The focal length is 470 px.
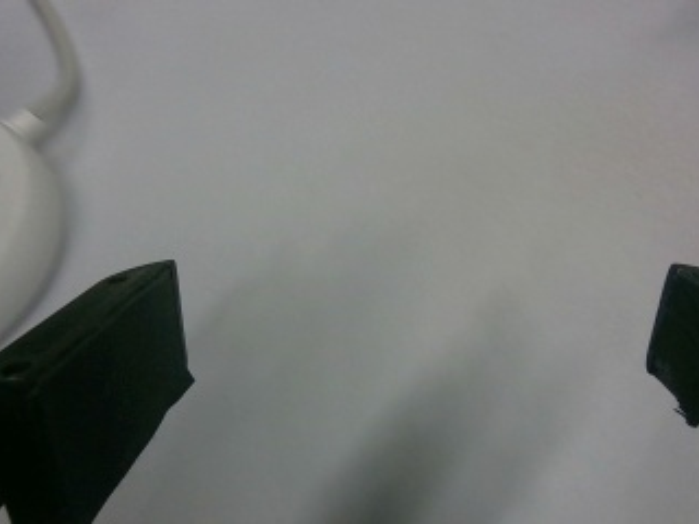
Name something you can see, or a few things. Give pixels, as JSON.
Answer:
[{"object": "cord", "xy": [66, 70]}]

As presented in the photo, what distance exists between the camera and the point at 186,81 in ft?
0.780

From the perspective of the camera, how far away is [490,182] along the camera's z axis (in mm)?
207

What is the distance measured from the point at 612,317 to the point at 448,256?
2.58 inches

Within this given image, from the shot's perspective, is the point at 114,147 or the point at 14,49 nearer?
the point at 114,147

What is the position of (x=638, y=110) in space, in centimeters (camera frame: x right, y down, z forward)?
(14.7, -7.7, 23.2)

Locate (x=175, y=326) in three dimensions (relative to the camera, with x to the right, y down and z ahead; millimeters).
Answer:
(-31, 12, 86)

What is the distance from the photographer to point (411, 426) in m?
0.154

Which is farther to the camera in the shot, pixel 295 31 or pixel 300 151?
pixel 295 31

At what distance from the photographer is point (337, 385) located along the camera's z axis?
161 mm

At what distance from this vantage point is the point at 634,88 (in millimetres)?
240

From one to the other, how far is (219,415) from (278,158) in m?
0.112

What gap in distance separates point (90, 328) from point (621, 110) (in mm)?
254

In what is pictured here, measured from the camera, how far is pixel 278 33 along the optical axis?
0.844 ft

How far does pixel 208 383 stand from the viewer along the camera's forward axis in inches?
6.34

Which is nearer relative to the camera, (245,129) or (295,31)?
(245,129)

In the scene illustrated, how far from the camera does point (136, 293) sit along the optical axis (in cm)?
7.7

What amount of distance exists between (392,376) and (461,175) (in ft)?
0.319
